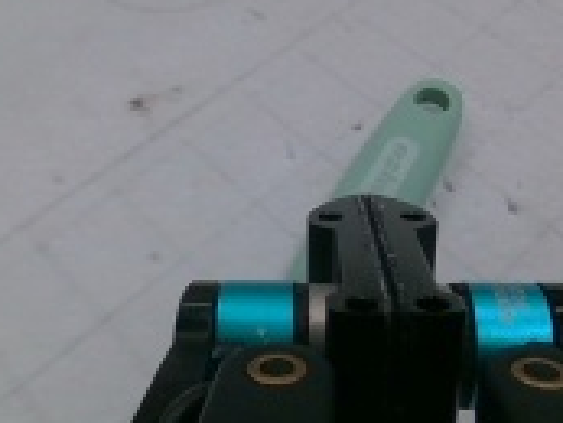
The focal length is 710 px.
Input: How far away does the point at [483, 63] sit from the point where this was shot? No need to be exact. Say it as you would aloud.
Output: One hundred seventy-five millimetres.
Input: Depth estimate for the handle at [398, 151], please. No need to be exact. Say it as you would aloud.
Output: One hundred forty-five millimetres.
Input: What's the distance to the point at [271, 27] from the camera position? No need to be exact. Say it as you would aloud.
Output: One hundred eighty-five millimetres.
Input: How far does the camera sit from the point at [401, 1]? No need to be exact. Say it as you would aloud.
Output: One hundred ninety millimetres.
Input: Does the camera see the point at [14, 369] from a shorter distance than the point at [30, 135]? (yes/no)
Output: Yes.
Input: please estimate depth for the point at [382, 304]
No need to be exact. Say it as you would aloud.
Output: Seventy-five millimetres.
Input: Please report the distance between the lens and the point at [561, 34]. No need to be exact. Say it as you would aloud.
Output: One hundred eighty millimetres.
